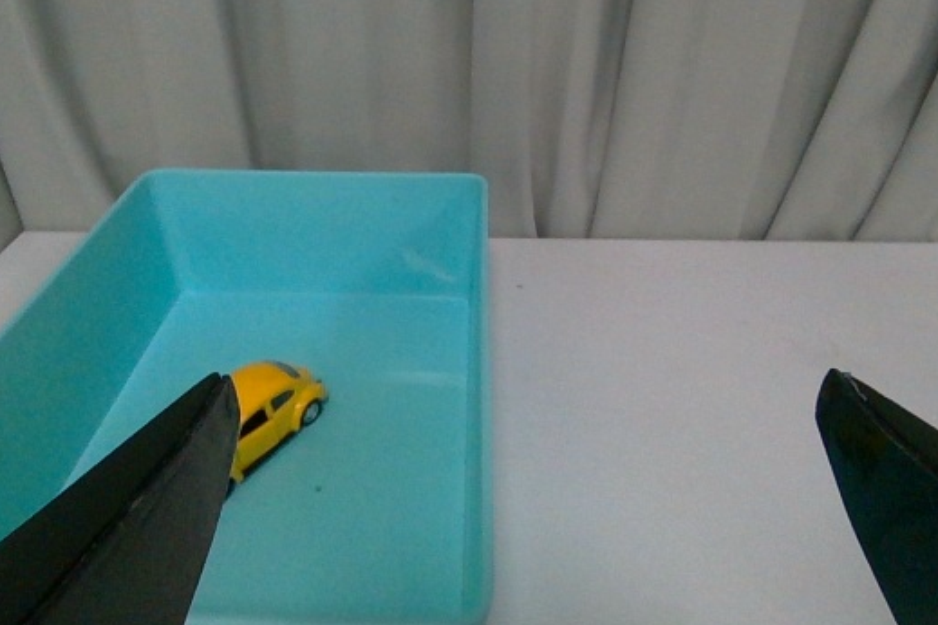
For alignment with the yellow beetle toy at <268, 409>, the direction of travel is left.
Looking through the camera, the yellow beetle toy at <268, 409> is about 37.6 cm away.
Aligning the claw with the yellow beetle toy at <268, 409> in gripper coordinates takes 10.4 cm to the left and 20.1 cm down.
